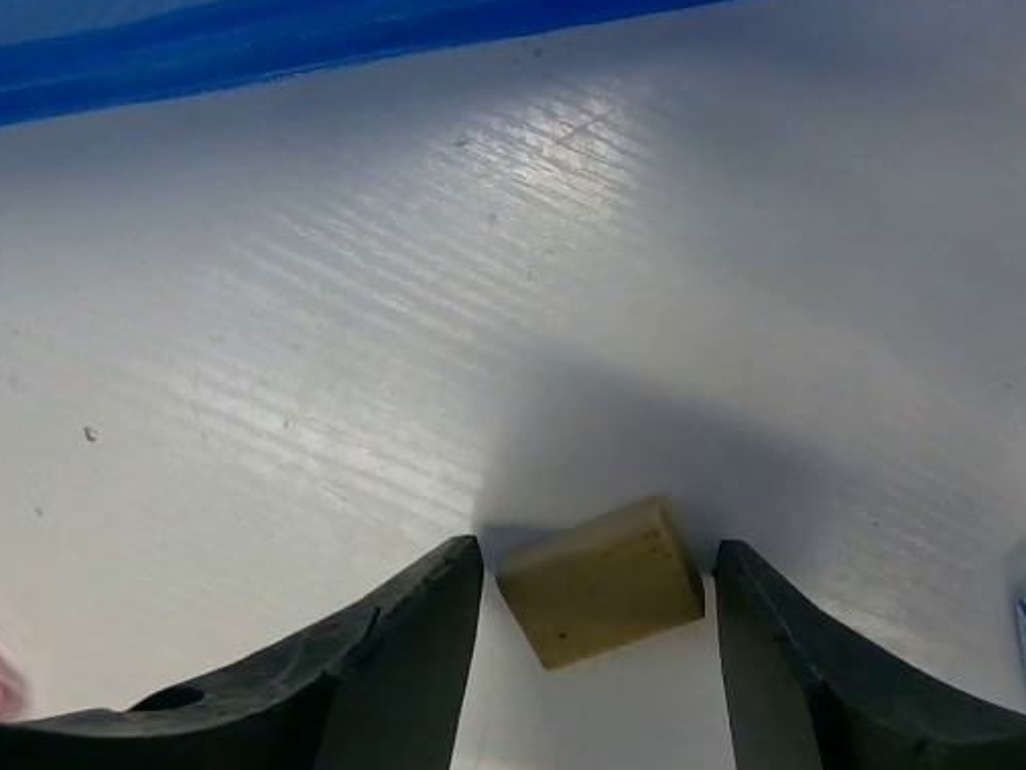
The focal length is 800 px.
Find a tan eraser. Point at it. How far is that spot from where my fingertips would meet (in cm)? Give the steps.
Where the fingertips would meet: pixel (594, 560), depth ≈ 14.9 cm
Tan eraser: pixel (596, 586), depth ≈ 14.2 cm
Forward = object depth - fingertip depth = 14.2 - 14.9 = -0.7 cm
Right of the fingertips ≈ 0.1 cm
Down from the fingertips ≈ 0.4 cm
Total distance = √(forward² + right² + down²) = √((-0.7)² + 0.1² + 0.4²) = 0.8 cm
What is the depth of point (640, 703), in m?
0.162
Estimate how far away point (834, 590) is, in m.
0.149
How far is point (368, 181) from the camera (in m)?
0.132
